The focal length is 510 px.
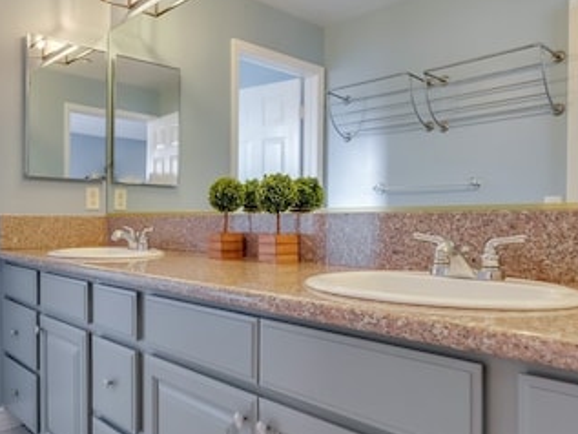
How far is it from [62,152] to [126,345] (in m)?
1.33

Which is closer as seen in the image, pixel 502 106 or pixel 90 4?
pixel 502 106

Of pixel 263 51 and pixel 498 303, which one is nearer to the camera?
pixel 498 303

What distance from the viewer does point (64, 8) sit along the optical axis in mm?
2276

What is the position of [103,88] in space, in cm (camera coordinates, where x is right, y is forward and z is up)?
(-92, 240, 63)

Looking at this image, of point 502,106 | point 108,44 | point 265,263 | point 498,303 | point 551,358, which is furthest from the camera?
point 108,44

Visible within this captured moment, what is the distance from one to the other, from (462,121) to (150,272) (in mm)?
850

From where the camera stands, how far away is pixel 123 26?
238 centimetres

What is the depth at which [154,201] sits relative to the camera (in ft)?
7.38

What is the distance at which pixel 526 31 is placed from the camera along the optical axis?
121 cm

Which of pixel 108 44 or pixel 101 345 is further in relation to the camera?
pixel 108 44

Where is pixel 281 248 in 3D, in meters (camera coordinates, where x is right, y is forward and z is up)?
(-0.03, 1.58, -0.10)

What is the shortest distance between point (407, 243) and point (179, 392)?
680 mm

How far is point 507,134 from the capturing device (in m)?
1.23

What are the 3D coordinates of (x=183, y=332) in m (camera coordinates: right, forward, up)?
(-0.25, 1.14, -0.26)

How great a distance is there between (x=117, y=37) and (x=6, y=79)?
0.57 m

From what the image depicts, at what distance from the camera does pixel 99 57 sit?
7.83ft

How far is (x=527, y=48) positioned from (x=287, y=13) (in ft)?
2.52

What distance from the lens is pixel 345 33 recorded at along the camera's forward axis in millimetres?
1501

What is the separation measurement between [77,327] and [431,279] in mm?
1026

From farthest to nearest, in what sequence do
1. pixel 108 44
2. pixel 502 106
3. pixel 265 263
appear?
1. pixel 108 44
2. pixel 265 263
3. pixel 502 106

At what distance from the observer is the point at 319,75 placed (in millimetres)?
1544

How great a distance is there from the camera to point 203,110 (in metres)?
2.04
